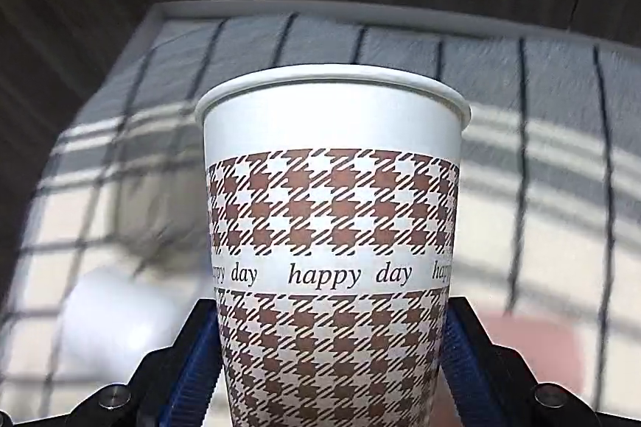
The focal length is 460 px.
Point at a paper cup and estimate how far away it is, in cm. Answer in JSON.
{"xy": [330, 166], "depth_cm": 8.7}
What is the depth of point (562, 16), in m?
0.75
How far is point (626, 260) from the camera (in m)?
0.23
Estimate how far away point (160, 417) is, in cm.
7.0
